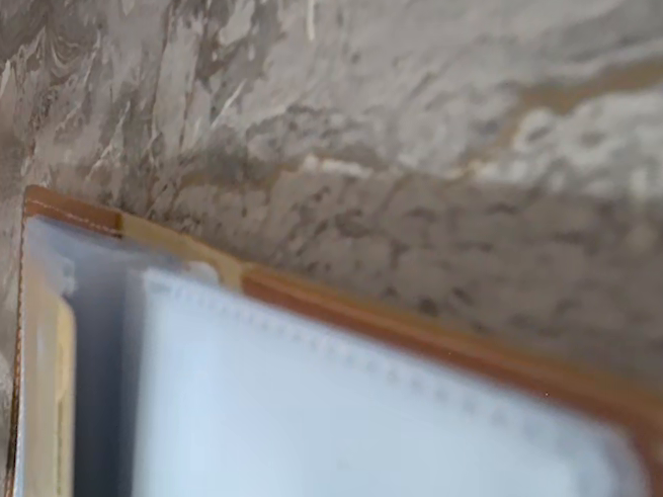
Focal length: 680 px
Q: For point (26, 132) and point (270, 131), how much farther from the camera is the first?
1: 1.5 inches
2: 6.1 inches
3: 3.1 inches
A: 3
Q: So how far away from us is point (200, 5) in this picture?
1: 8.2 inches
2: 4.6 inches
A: 2
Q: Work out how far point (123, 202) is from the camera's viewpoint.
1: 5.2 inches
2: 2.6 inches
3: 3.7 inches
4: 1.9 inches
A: 1
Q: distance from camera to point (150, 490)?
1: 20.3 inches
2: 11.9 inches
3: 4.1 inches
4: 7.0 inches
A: 3
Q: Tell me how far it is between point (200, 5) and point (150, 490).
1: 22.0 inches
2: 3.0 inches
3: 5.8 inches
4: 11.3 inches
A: 2
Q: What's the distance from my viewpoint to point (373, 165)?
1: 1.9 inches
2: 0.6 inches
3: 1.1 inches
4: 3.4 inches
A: 4
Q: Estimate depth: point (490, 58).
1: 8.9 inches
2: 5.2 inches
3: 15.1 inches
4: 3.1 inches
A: 4
